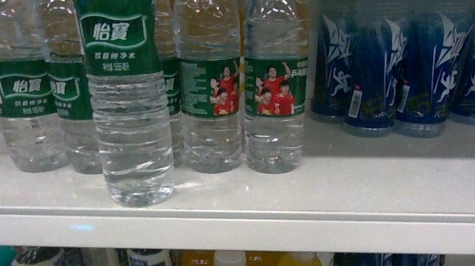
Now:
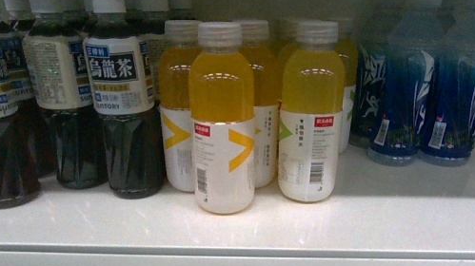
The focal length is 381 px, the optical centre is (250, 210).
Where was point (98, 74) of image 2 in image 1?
out of view
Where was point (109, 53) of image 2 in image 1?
[148, 265]
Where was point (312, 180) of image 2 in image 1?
out of view
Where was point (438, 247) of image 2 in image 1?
out of view
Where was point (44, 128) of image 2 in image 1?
out of view
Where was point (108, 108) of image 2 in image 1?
out of view
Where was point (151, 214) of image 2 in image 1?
out of view
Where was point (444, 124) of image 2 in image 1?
out of view
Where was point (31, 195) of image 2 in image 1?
out of view
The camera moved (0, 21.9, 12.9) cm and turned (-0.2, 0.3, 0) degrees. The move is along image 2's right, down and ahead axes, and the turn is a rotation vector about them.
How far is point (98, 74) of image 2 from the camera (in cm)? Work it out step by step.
Same point in image 1: out of view, so can't triangulate
Depth by eye ≈ 37.0 cm
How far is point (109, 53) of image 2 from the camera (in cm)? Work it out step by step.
Same point in image 1: (148, 265)
Lens distortion: small
Corrected for the turn = (148, 265) rotated by (0.2, -0.3, 0) degrees = (146, 264)
Parallax in y = 264 - 53 = 211 px
Pixels from centre = 264 - 210 = 54 px
Depth = (focal length × move down - pixels from centre × move ahead) / parallax = (381 × 21.9 - 54 × 12.9) / 211 = (8343.9 - 696.6) / 211 = 7647.3 / 211 = 36.2 cm
